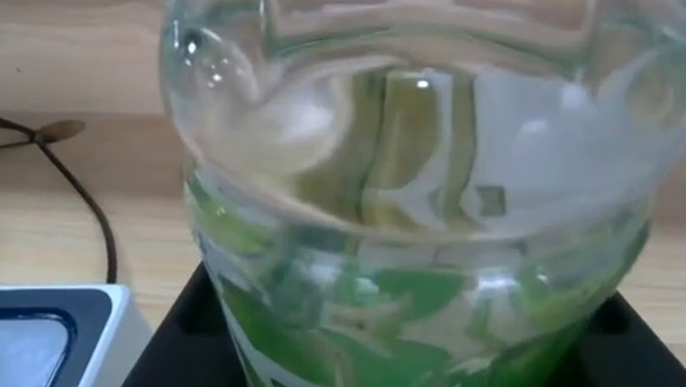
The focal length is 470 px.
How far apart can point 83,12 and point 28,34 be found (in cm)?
6.5

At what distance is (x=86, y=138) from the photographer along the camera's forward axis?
43.1cm

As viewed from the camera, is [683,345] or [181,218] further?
[181,218]

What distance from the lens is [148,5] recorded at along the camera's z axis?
40.4 centimetres

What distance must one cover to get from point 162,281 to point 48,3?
0.30 m

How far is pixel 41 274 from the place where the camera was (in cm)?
28.6

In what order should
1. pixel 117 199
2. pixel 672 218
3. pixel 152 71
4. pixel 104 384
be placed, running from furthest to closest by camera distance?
1. pixel 152 71
2. pixel 117 199
3. pixel 672 218
4. pixel 104 384

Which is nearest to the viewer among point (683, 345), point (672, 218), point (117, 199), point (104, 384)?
point (104, 384)

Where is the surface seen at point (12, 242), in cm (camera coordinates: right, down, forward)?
(-21.9, 3.3, 31.5)

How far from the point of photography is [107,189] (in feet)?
1.18

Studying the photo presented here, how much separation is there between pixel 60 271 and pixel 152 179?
10.3cm

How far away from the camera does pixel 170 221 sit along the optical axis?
32.2cm

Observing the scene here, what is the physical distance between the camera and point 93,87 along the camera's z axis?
459 millimetres

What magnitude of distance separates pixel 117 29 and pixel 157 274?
9.91 inches

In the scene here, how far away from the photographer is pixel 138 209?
336 millimetres

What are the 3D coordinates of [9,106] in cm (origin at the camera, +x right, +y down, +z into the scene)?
(-33.9, -8.8, 48.9)

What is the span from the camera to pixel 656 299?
0.778 feet

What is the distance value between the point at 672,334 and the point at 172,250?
0.28 meters

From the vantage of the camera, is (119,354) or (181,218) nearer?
(119,354)

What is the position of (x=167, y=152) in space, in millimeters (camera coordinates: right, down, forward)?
(-146, -33, 398)

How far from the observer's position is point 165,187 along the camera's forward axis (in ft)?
1.17

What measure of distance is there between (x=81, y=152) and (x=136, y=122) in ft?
0.20

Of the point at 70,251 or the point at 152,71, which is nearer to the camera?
the point at 70,251
